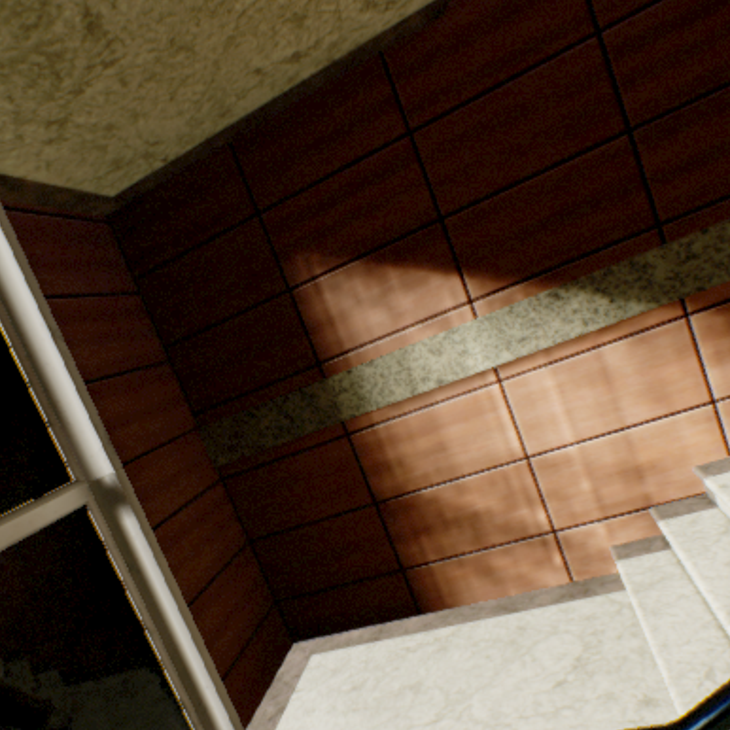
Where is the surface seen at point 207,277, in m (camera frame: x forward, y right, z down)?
(4.01, -1.06, -0.56)

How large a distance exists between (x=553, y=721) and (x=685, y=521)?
1346 mm

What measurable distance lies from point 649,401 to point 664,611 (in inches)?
46.9

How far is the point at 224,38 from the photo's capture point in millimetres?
2761

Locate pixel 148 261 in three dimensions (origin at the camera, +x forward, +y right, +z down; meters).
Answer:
(4.08, -1.48, -0.68)

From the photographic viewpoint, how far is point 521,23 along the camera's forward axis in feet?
11.5

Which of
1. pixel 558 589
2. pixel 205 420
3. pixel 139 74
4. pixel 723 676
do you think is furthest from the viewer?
pixel 205 420

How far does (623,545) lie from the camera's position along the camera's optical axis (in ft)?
12.1

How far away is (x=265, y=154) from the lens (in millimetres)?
3841

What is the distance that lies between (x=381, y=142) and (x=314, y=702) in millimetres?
3309

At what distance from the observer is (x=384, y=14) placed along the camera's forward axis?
10.6 feet

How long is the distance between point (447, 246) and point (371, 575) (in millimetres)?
2194

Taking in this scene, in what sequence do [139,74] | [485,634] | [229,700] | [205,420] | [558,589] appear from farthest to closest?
[205,420], [558,589], [485,634], [229,700], [139,74]

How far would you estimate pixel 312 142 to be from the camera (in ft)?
12.4

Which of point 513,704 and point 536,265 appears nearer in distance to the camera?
point 513,704

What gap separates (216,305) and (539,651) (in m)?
2.85

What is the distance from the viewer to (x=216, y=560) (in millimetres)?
3733

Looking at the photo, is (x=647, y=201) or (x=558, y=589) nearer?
(x=647, y=201)

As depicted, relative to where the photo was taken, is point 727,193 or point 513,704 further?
point 727,193

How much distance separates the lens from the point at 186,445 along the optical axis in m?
3.93

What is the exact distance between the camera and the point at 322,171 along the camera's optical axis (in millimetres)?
3788

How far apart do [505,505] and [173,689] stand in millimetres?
2284

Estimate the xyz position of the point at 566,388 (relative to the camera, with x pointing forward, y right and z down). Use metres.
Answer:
(3.67, 1.15, 0.16)
